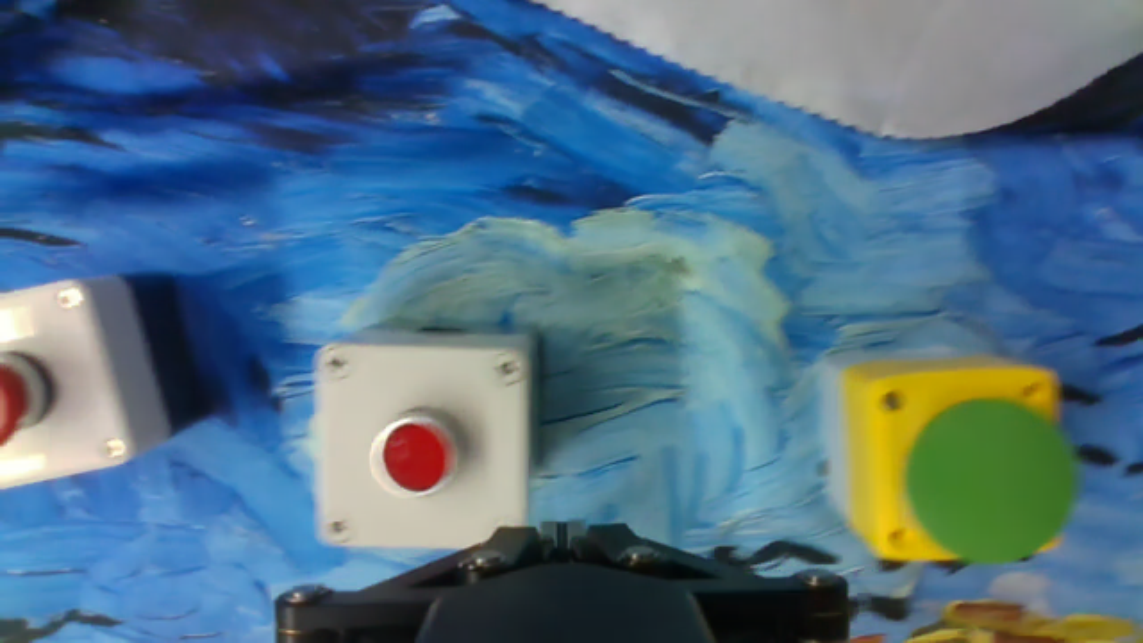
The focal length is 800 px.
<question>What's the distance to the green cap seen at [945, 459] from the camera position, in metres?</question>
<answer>Roughly 0.284 metres from the viewpoint.</answer>
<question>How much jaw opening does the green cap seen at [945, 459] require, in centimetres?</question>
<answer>Best guess: 5.9 centimetres.</answer>
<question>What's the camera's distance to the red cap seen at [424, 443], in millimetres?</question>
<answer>274 millimetres from the camera.</answer>
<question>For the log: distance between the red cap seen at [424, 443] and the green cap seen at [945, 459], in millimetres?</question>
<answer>I get 182 millimetres.</answer>
